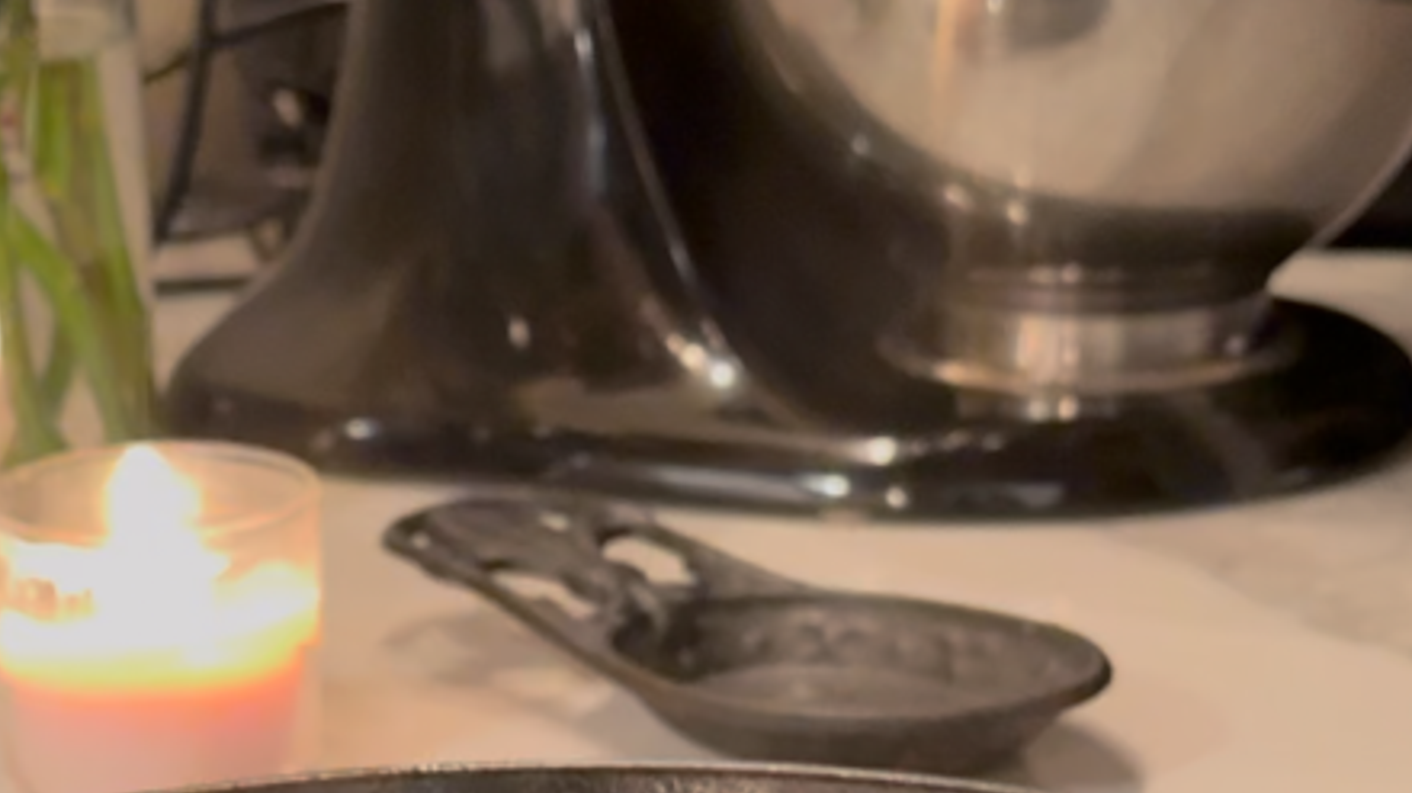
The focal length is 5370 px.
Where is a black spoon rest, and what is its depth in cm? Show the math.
Pixel: (758, 637)
Edges: (386, 537), (1089, 701)
Apparent size = sqrt((1089 - 386)^2 + (701 - 537)^2) = 722 px
True size ≈ 16.7 cm
Distance = focal length * true size / apparent size = 5370 * 16.7 / 722 = 124.2 cm
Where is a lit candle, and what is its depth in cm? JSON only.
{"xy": [155, 618], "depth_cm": 118.0}
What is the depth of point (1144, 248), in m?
1.393
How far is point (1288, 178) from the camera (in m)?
1.381
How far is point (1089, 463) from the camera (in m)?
1.365
